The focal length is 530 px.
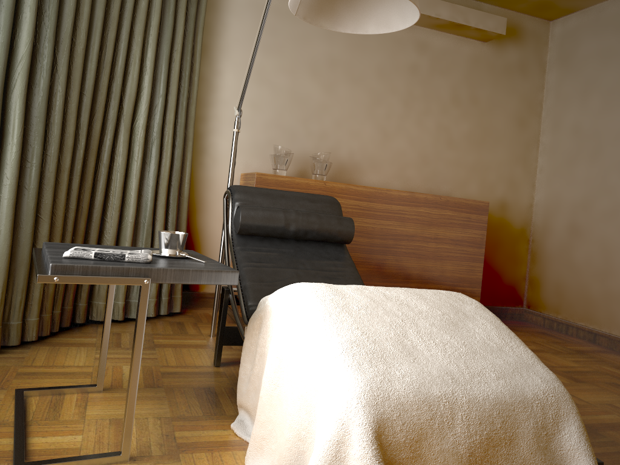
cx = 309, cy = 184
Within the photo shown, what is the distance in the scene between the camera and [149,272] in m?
1.48

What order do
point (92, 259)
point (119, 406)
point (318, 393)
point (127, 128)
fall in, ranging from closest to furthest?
point (318, 393)
point (92, 259)
point (119, 406)
point (127, 128)

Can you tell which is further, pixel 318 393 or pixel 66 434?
pixel 66 434

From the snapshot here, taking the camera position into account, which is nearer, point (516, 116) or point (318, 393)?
point (318, 393)

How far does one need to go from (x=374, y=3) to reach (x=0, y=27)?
57.7 inches

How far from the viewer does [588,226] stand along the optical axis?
3.87 metres

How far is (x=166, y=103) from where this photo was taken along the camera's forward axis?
3.05 meters

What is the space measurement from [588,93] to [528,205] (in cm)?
98

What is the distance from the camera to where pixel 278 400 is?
55.9 inches

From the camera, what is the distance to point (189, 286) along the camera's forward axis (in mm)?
3457

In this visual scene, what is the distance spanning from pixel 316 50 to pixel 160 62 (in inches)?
47.1

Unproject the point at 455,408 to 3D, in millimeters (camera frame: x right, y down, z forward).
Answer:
(314, 485, 1159)

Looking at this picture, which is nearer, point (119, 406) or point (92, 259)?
point (92, 259)

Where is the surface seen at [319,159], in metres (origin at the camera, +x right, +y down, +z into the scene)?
(0.06, -0.16, 3.39)

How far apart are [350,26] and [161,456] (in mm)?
1579

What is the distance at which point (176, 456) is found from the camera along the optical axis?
149 centimetres

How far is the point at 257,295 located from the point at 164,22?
1.73m

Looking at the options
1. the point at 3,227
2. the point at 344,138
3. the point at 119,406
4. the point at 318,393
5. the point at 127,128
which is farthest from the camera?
the point at 344,138

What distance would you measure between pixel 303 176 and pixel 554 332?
7.18ft

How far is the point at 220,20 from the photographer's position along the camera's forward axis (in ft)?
11.6

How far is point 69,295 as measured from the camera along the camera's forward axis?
8.56 ft

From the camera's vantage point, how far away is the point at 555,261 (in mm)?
4118

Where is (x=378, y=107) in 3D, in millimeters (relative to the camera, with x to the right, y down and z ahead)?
(499, -563, 3914)
